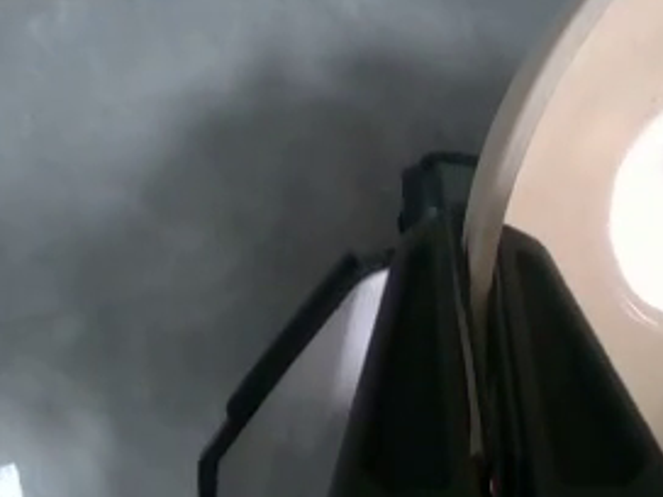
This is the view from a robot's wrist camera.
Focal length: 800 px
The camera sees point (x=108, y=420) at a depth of 653 millimetres.
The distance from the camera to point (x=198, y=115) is 616 millimetres.
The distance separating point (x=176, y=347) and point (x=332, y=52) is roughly 262 millimetres.
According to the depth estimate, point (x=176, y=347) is 647 millimetres from the camera.
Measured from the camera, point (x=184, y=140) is 618 millimetres away.
